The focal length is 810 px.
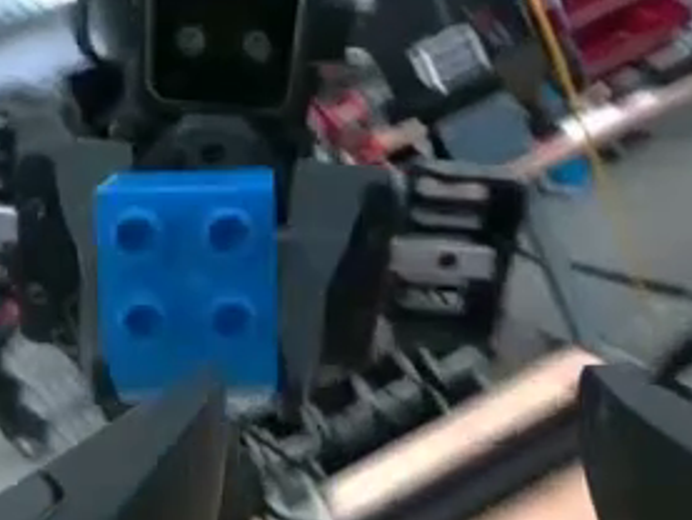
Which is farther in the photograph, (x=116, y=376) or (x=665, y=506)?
(x=116, y=376)

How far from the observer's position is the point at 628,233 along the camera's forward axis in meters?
3.669

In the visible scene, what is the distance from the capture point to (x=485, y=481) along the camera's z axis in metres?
0.659

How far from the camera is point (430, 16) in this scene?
4869 mm

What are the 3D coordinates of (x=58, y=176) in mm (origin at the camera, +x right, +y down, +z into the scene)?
(-76, -22, 210)

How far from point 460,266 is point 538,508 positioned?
431 mm

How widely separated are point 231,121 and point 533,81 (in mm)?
2346

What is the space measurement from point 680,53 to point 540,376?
2.042 metres

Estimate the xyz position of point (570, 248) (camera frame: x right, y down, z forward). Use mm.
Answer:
(1052, -52, 3825)

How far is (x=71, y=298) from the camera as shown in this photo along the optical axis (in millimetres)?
219

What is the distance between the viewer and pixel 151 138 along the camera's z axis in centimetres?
23.7

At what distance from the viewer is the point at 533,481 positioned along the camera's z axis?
2.124 feet

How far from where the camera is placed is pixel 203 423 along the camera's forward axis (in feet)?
0.289

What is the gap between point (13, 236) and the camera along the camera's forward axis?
0.230 metres

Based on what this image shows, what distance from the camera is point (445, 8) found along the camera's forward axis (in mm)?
4878

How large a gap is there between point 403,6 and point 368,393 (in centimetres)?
318.7

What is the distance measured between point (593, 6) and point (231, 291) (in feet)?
16.228

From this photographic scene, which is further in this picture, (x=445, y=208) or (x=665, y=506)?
(x=445, y=208)

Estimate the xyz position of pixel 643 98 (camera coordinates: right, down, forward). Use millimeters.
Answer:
(857, -465, 2354)

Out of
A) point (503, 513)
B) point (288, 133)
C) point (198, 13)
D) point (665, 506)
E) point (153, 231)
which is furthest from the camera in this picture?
point (503, 513)

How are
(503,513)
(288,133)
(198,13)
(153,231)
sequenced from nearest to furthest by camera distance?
(153,231) < (198,13) < (288,133) < (503,513)
